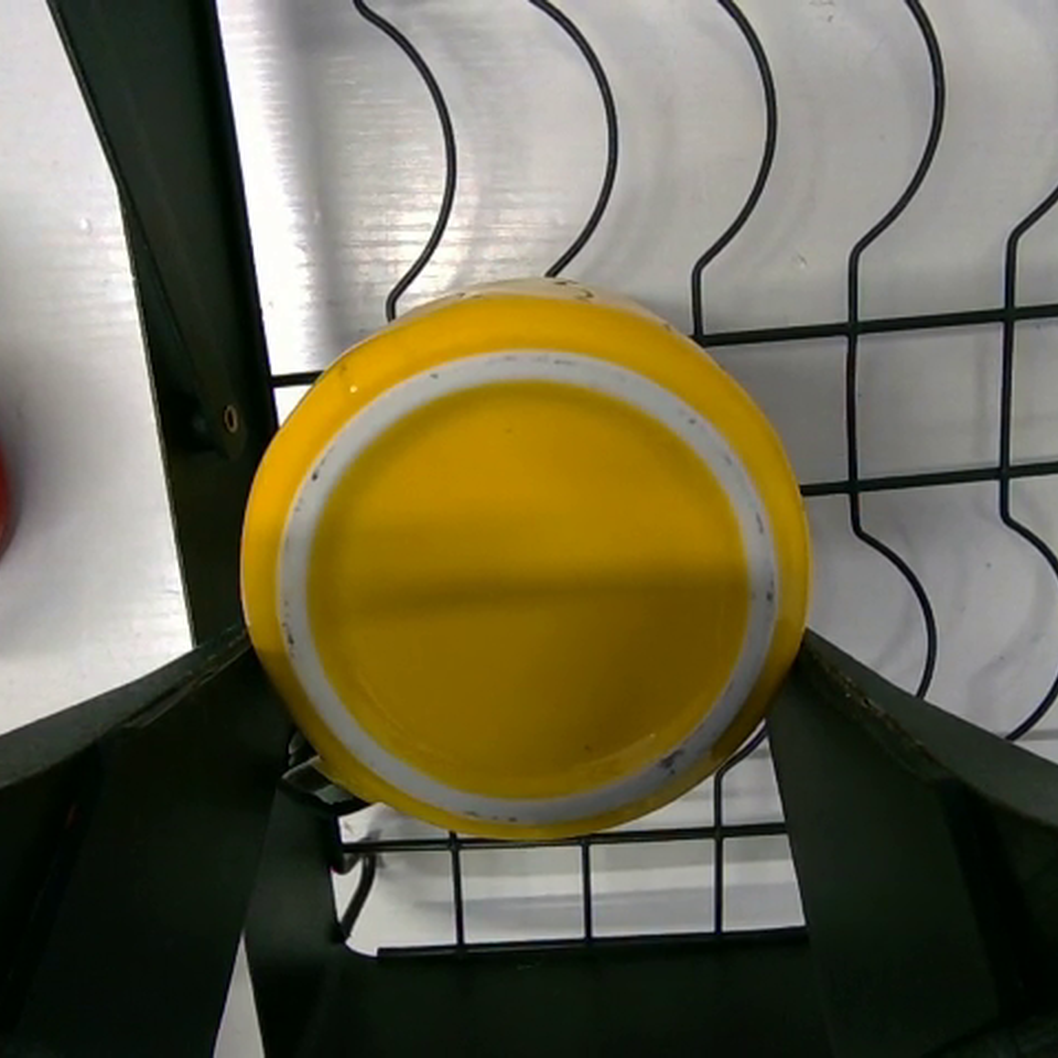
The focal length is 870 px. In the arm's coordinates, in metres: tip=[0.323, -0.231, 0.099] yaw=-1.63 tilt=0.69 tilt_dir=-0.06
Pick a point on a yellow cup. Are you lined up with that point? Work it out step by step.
Yellow cup: pixel (530, 549)
Going straight down, the gripper lands at: (533, 637)
Offset right in the picture: about 0.000 m
Offset up in the picture: about 0.020 m
Picture right, in the arm's axes = (cos(yaw), sin(yaw)) = (cos(-1.63), sin(-1.63)) = (-0.059, -0.998)
Picture up, in the arm's axes = (-sin(yaw), cos(yaw)) = (0.998, -0.059)
Move = offset right * picture right + offset up * picture up = 0.000 * (-0.059, -0.998) + 0.020 * (0.998, -0.059) = (0.020, -0.001) m
Goal = tip + move = (0.323, -0.231) + (0.020, -0.001) = (0.343, -0.232) m
Length of the move = sqrt(0.020^2 + (-0.001)^2) = 0.02002 m
Lined up (within 0.02 m)? 0.02002 >= 0.02, so no
